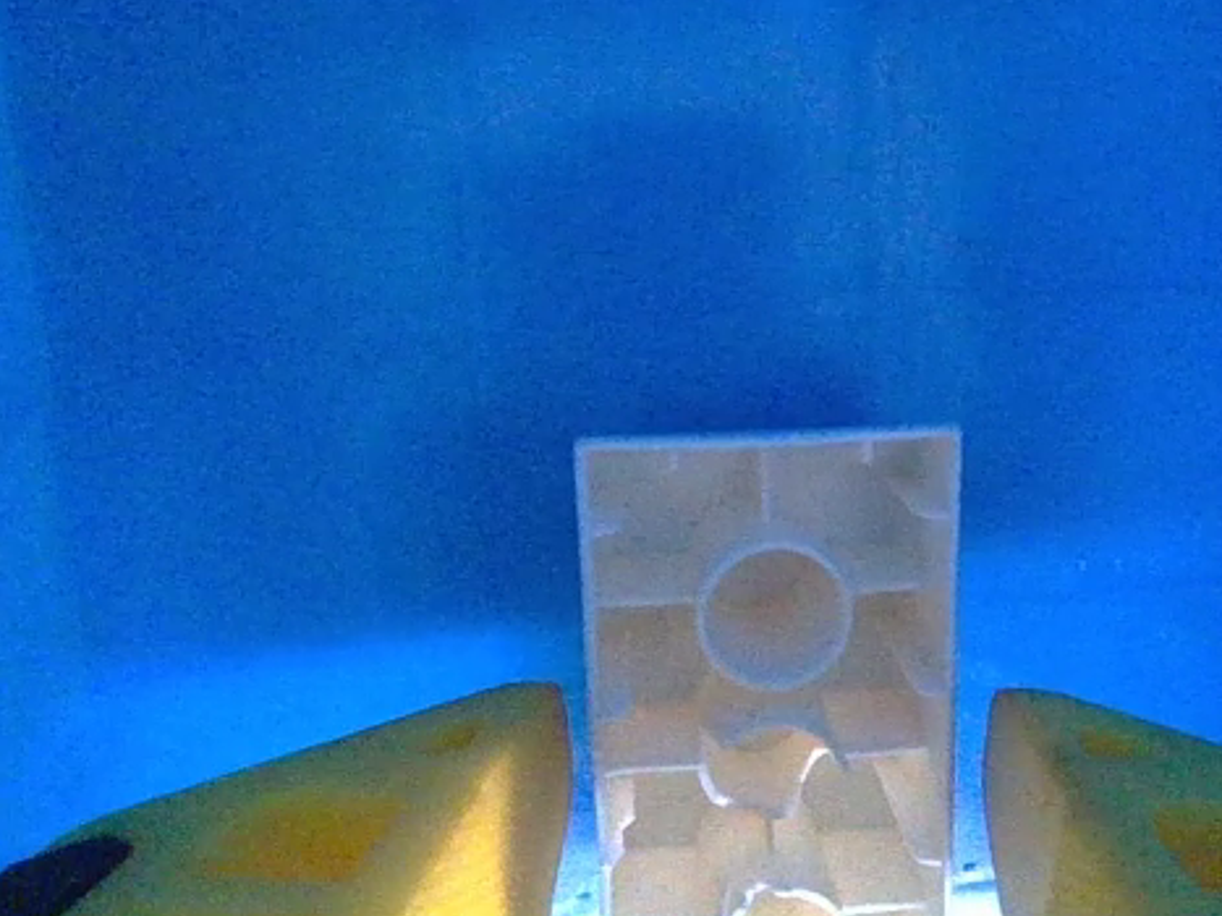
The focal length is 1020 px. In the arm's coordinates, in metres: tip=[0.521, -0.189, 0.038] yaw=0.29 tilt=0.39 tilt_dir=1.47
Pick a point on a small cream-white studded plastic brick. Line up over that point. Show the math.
Small cream-white studded plastic brick: pixel (765, 571)
Where the gripper would land: (775, 741)
Offset right in the image ≈ -0.002 m
Offset up in the image ≈ 0.017 m
Image right, in the arm's axes = (cos(yaw), sin(yaw)) = (cos(0.29), sin(0.29)) = (0.958, 0.286)
Image up, in the arm's axes = (-sin(yaw), cos(yaw)) = (-0.286, 0.958)
Move = offset right · image right + offset up · image up = -0.002 · (0.958, 0.286) + 0.017 · (-0.286, 0.958) = (-0.007, 0.016) m
New position = tip + move = (0.521, -0.189) + (-0.007, 0.016) = (0.514, -0.173) m
Distance to move = √((-0.007)² + 0.016²) = 0.017 m
Lined up before moving (within 0.02 m)? 0.017 < 0.02, so yes
